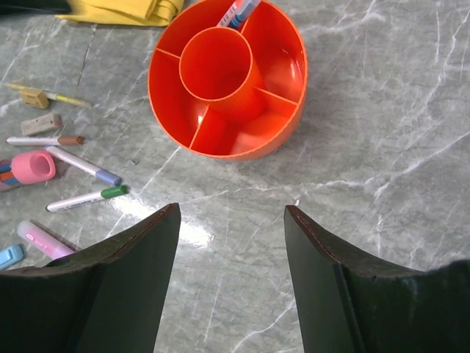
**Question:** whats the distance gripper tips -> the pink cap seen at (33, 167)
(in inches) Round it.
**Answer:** 14

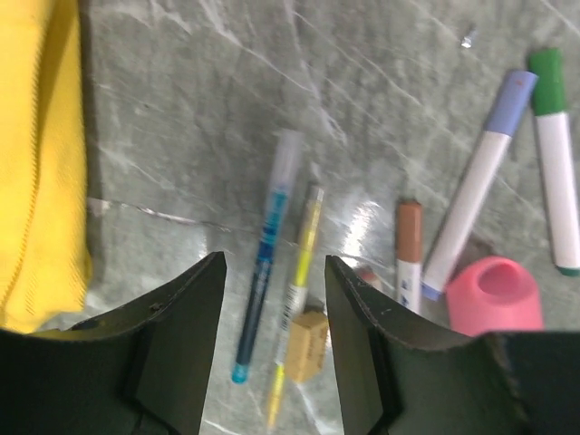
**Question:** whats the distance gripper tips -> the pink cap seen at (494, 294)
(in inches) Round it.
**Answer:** 4

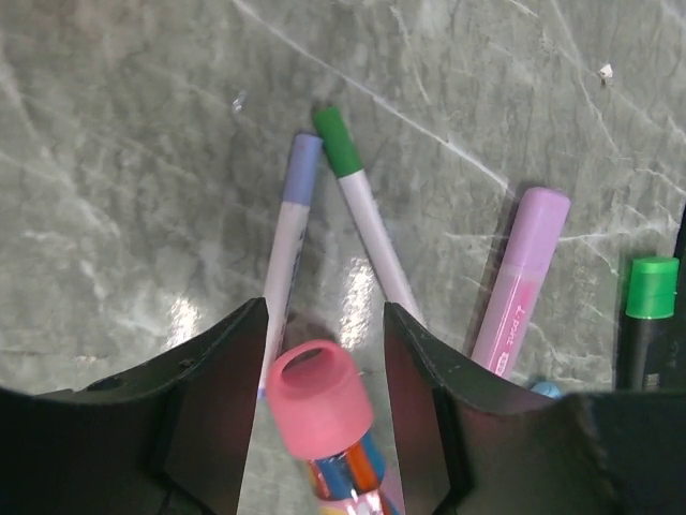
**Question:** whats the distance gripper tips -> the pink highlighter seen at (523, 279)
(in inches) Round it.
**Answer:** 4

